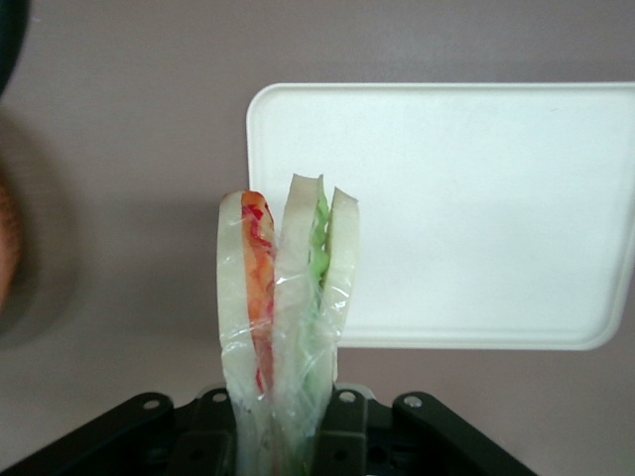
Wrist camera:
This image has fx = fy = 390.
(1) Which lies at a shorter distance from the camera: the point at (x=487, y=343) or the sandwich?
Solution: the sandwich
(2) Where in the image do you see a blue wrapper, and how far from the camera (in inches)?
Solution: This image doesn't seem to have a blue wrapper in it.
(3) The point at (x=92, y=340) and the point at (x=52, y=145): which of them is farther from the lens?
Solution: the point at (x=92, y=340)
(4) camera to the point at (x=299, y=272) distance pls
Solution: 5.5 inches
